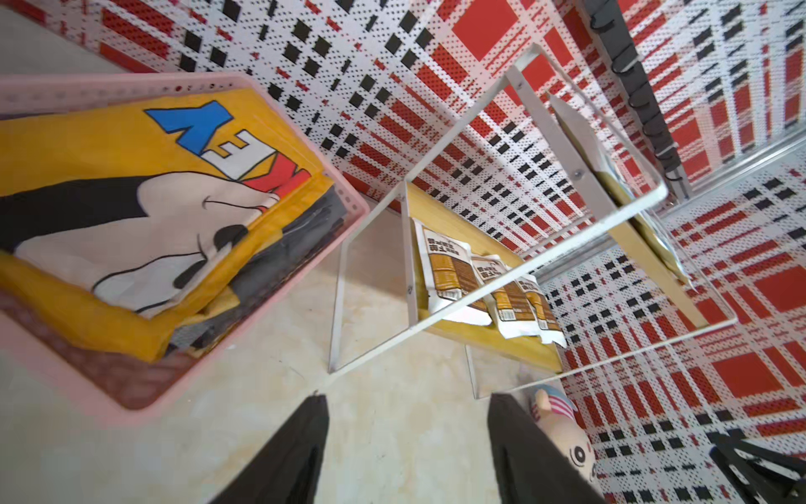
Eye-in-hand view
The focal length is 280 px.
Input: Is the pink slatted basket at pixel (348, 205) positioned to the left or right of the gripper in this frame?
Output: left
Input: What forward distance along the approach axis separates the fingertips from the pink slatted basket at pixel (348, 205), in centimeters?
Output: 35.5
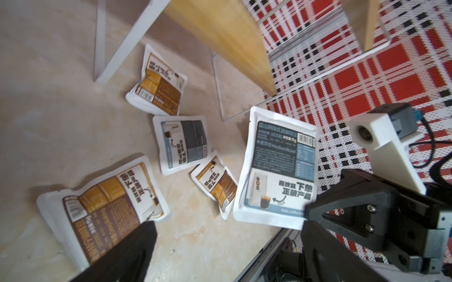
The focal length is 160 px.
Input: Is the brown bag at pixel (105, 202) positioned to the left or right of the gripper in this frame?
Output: left
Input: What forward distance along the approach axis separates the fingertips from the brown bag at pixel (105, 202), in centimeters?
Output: 6.9
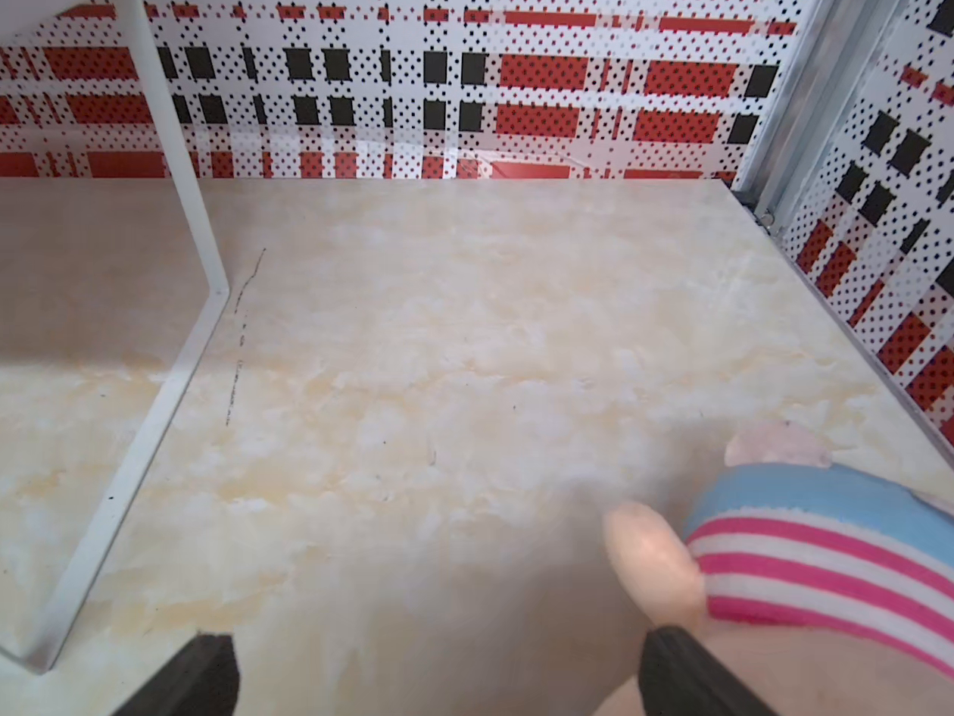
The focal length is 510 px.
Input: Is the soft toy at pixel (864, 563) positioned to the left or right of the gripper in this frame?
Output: right
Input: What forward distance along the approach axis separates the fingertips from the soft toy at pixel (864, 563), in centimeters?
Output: 3.4
